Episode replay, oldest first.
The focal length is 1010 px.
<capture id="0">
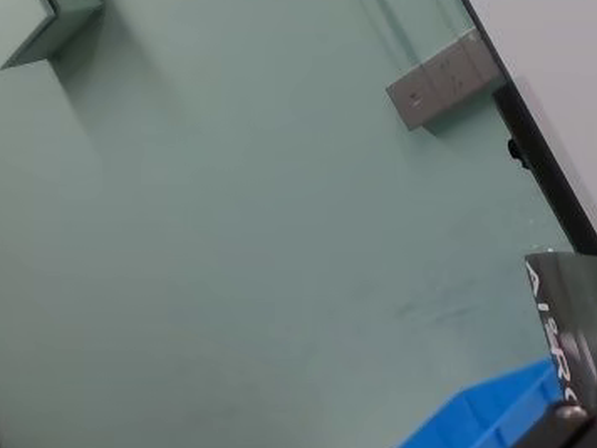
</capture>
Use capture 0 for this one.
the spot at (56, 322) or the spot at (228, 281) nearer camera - the spot at (228, 281)
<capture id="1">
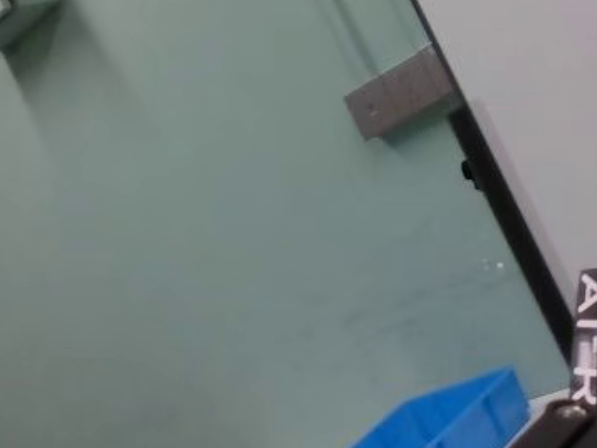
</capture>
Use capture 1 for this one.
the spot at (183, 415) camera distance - 7.4 feet
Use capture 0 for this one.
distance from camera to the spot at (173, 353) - 7.3 feet
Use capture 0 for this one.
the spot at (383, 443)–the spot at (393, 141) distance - 2.0 feet
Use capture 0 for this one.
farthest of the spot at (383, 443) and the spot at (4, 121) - the spot at (4, 121)
